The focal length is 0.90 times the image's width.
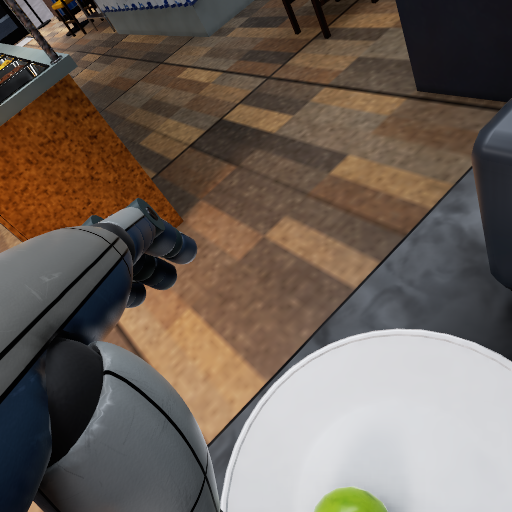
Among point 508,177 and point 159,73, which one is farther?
point 159,73

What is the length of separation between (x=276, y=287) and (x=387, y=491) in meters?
1.433

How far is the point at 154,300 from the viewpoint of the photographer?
1971 millimetres

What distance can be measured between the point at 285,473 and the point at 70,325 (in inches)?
10.13

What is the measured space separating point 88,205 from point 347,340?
1.839 meters

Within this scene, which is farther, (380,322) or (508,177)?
(380,322)

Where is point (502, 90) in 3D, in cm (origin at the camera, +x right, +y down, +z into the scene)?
(94.6, -63.5, 177.2)

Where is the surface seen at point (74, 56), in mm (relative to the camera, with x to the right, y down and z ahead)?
(-2352, -2585, 5986)

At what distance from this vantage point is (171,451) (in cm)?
8.3

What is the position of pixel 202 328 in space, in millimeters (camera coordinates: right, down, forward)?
(-201, 272, 1735)

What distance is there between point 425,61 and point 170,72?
247.9 cm

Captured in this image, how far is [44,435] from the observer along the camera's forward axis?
0.224 ft

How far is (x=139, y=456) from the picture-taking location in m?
0.078

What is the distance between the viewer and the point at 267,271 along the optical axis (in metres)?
1.779

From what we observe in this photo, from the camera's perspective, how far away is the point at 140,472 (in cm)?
7.8

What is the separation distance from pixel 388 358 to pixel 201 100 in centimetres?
310.2

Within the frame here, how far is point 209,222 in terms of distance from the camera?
2.169m

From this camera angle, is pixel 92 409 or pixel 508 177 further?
pixel 508 177

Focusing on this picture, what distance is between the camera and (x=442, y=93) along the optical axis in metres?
2.007

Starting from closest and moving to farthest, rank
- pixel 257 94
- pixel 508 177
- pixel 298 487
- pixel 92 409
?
pixel 92 409 → pixel 508 177 → pixel 298 487 → pixel 257 94

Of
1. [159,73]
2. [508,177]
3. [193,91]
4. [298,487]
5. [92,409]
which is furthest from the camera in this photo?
[159,73]

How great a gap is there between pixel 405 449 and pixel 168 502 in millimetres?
237

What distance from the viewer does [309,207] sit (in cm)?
191.7
